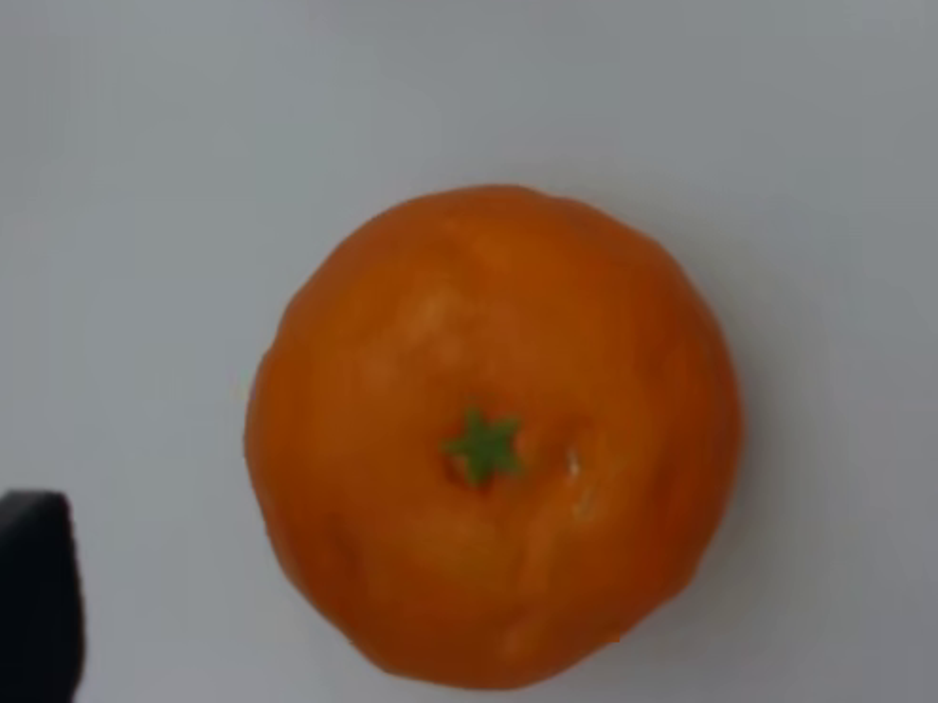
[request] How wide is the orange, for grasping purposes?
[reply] Something like 6.9 centimetres.
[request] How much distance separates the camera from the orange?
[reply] I'd estimate 14.8 centimetres.
